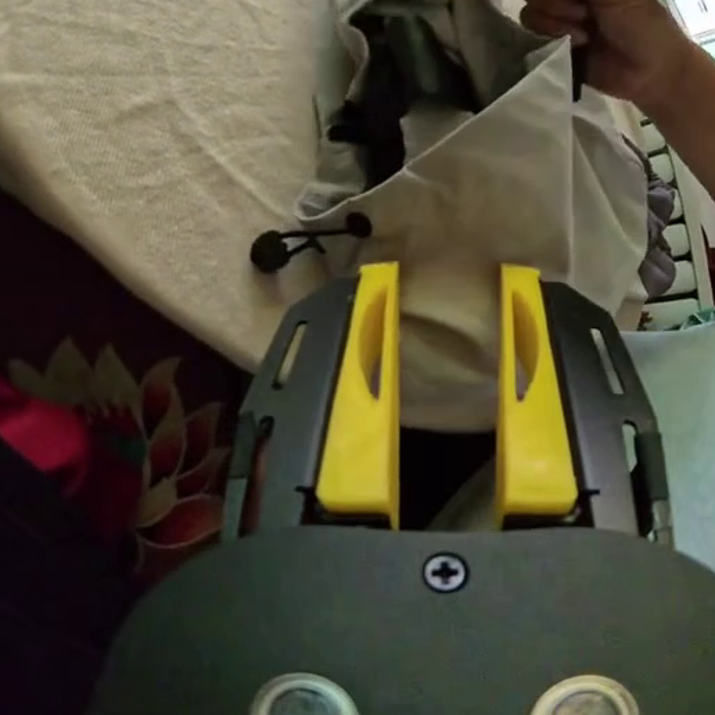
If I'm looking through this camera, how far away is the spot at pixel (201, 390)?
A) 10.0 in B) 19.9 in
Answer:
A
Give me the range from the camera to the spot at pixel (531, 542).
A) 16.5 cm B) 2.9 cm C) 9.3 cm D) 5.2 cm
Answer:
D
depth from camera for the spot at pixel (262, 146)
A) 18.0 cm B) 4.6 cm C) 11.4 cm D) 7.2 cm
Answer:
A
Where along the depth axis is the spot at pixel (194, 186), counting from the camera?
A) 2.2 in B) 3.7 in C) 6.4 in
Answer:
C
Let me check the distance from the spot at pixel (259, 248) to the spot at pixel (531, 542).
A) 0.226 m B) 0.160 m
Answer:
B
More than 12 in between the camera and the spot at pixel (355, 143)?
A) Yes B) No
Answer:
B
